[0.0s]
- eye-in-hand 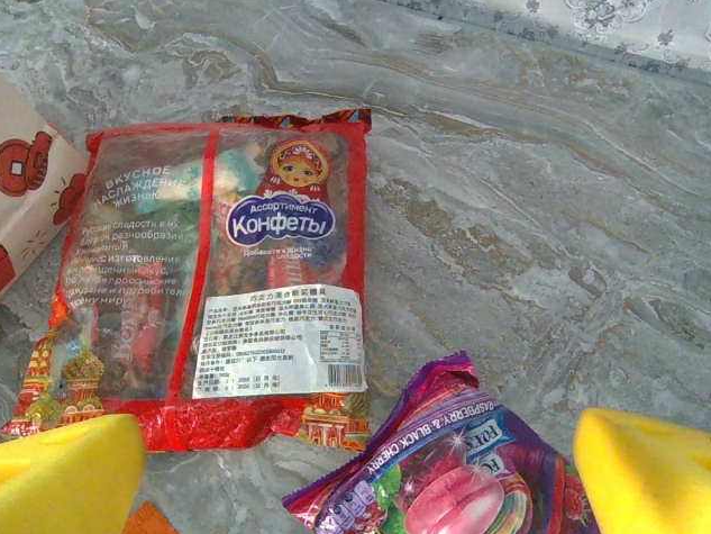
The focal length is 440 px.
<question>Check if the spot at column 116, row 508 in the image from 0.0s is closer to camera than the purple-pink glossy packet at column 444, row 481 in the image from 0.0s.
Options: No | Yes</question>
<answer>Yes</answer>
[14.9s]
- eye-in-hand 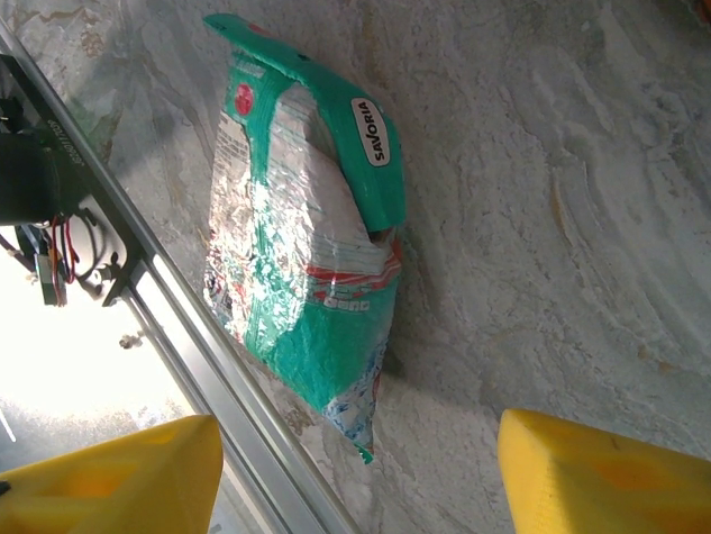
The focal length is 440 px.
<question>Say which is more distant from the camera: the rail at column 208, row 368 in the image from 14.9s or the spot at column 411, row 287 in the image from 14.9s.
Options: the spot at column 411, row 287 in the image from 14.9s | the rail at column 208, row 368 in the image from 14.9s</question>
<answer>the rail at column 208, row 368 in the image from 14.9s</answer>
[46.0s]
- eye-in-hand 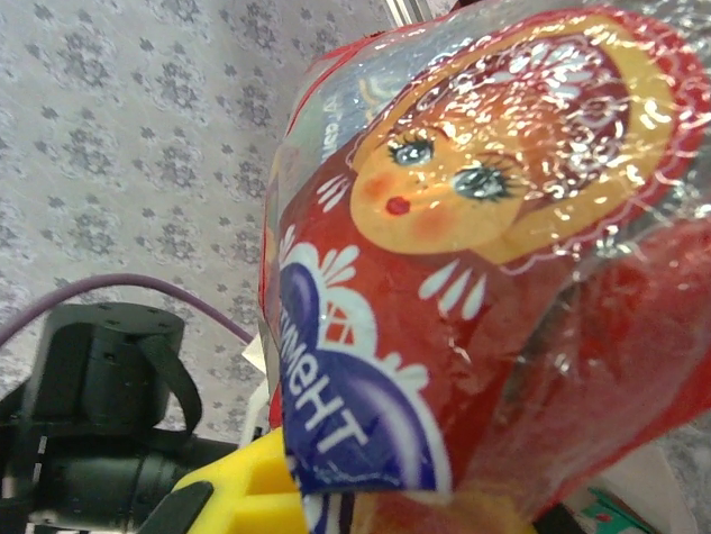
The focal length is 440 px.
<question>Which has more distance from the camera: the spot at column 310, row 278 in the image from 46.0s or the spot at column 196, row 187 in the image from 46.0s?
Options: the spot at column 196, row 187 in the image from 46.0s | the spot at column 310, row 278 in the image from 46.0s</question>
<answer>the spot at column 196, row 187 in the image from 46.0s</answer>
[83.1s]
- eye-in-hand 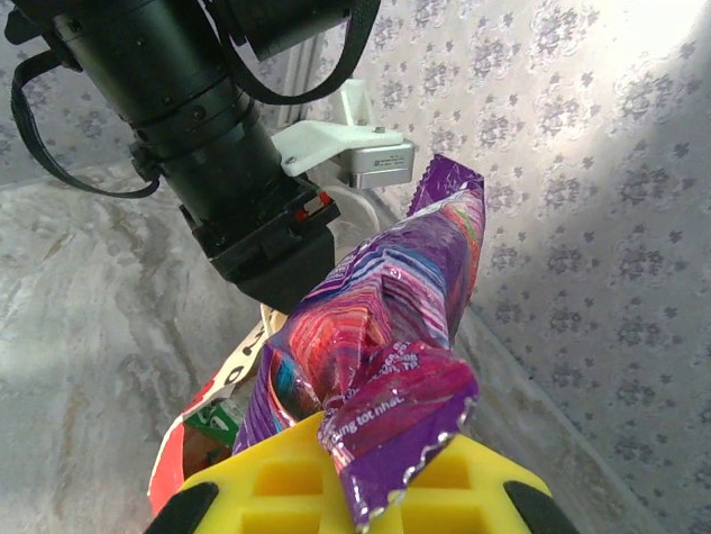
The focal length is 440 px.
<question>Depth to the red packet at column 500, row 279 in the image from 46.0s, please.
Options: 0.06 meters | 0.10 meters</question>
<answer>0.06 meters</answer>
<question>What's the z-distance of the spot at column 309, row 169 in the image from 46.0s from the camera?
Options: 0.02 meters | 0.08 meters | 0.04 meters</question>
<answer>0.08 meters</answer>
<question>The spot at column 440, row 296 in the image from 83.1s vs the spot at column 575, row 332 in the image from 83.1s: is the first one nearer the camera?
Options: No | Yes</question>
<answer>Yes</answer>
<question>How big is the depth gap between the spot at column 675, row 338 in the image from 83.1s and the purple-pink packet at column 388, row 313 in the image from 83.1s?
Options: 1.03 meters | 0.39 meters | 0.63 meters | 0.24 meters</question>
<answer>0.39 meters</answer>
